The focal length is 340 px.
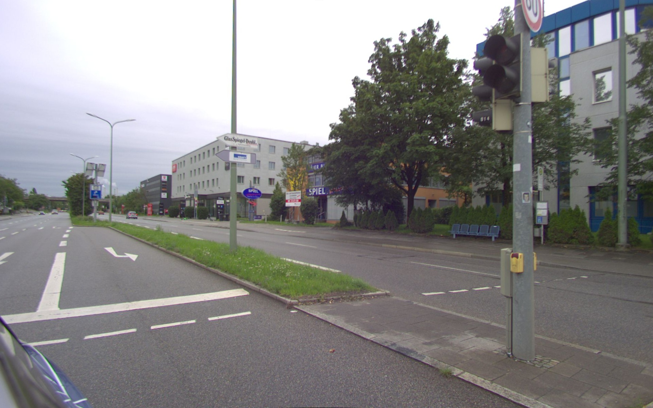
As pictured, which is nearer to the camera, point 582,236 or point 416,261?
point 416,261

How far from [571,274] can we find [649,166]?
27.7 feet

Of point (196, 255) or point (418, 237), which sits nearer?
point (196, 255)

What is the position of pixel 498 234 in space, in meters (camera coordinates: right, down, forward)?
(8.90, 1.54, 17.08)

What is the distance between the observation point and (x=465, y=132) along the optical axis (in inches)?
738

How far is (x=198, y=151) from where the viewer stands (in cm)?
7770

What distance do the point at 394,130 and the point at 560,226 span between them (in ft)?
35.0

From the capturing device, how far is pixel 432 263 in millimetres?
10970

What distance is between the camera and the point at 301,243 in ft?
61.0

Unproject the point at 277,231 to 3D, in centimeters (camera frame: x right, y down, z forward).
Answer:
(-389, 242, 3000)

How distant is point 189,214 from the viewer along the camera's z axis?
66.5 m

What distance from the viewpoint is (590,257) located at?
1217 cm

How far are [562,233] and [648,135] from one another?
4.88 m

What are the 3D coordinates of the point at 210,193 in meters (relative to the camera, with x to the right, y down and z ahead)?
(-23.22, -1.80, 70.63)

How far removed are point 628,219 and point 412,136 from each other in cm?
1393

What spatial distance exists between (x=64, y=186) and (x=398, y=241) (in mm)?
66768

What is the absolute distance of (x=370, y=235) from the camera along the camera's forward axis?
23306 millimetres

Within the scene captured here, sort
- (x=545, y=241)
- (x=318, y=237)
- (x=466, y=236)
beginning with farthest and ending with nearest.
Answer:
(x=318, y=237)
(x=466, y=236)
(x=545, y=241)

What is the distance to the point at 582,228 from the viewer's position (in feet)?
47.8

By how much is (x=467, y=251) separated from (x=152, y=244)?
13.2m

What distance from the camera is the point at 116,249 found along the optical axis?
1335cm

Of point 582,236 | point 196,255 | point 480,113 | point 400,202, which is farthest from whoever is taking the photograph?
point 400,202

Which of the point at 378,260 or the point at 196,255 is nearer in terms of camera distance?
the point at 196,255
